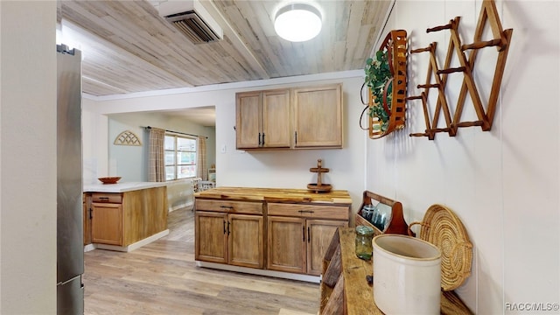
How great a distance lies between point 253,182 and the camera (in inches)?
122

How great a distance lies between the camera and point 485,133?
67cm

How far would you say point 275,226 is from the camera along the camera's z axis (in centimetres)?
239

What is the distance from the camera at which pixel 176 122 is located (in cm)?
578

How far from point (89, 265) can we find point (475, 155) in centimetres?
385

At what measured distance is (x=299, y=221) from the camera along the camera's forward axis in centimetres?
233

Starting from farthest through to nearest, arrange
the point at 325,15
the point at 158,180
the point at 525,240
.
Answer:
the point at 158,180 → the point at 325,15 → the point at 525,240

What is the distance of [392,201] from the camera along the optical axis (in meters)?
1.42

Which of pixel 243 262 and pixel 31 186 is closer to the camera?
pixel 31 186

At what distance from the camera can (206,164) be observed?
6.97 meters

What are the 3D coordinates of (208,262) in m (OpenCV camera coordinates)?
(-0.85, 1.25, 2.58)

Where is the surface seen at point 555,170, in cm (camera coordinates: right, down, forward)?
(60, 3, 48)

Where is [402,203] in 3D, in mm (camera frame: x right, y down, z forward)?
(790, 295, 1395)

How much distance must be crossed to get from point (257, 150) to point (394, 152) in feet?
5.74

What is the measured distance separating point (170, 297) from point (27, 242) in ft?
6.89

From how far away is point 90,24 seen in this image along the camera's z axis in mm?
1796

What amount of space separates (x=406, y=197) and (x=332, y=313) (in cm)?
79

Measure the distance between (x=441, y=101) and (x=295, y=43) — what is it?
161cm

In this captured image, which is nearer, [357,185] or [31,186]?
[31,186]

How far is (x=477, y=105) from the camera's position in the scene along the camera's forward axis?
655 millimetres

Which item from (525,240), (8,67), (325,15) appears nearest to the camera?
(8,67)

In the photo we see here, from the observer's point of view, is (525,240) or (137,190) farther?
(137,190)

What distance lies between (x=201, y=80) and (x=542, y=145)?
3.24 meters
